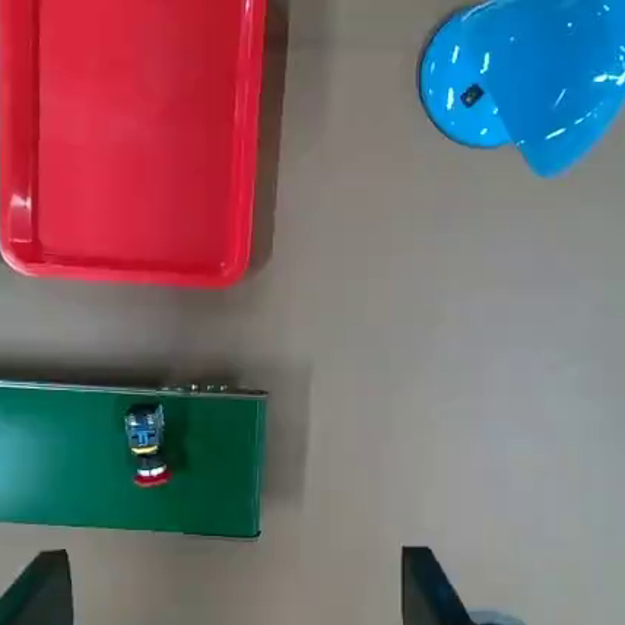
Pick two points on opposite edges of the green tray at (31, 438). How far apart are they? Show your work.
Real span ~ 15.1 cm
Endpoints: (27, 521), (35, 383)
Span in pixels = sqrt((35 - 27)**2 + (521 - 383)**2) = 138 px
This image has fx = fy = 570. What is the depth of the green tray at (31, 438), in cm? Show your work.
Distance = focal length * real span / span in pixels = 570 * 15.1 / 138 = 62.4 cm
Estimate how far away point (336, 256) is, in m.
0.619
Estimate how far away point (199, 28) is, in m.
0.577
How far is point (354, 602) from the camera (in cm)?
69.0
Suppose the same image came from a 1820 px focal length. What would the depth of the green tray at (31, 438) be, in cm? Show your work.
Distance = focal length * real span / span in pixels = 1820 * 15.1 / 138 = 199.1 cm
